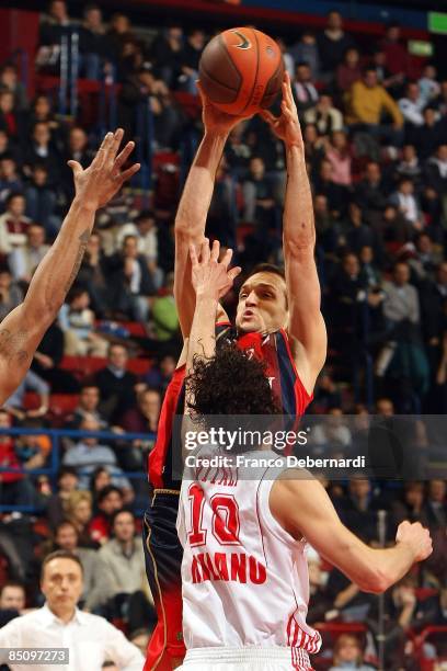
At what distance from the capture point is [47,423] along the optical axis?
9688mm

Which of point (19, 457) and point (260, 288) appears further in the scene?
point (19, 457)

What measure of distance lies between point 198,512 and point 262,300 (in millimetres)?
1352

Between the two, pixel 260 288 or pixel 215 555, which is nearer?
pixel 215 555

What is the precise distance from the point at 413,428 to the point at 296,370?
6.77m

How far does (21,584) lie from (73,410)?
2.56m

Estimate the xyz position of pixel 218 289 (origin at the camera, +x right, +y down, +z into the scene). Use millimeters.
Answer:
(-16, -150, 4043)

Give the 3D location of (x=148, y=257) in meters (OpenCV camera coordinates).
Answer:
(-0.71, -0.74, 11.63)

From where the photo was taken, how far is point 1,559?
26.9 feet

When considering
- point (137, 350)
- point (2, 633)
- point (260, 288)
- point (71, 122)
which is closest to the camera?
point (260, 288)

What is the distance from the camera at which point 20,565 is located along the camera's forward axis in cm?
820

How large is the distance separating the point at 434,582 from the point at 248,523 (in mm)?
5121

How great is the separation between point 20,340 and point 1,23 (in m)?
12.8

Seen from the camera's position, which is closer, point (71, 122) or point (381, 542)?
point (381, 542)

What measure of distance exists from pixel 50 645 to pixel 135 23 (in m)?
12.2

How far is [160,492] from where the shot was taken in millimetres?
4453

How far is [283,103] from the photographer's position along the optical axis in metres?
4.86

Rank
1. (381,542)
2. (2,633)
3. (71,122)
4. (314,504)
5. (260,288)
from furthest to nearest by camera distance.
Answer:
(71,122) → (381,542) → (2,633) → (260,288) → (314,504)

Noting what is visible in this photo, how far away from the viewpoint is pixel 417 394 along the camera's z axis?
12094mm

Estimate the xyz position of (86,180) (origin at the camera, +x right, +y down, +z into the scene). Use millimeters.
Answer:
(-448, -506, 3990)

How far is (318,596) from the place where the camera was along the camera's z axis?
8.05m

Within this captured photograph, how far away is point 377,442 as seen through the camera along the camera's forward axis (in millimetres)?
10211

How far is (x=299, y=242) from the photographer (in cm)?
469
